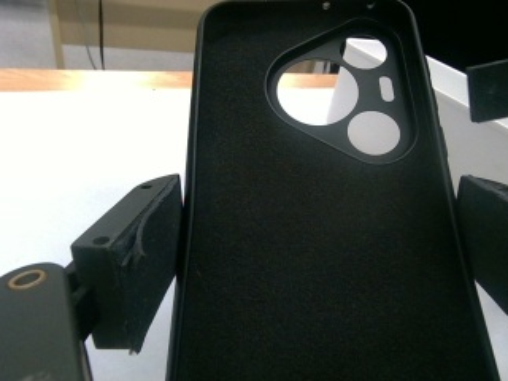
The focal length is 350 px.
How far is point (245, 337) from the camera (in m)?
0.08
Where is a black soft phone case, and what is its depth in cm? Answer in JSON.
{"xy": [326, 294], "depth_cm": 8.2}
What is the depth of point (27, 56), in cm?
176.8
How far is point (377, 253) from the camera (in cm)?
8.5
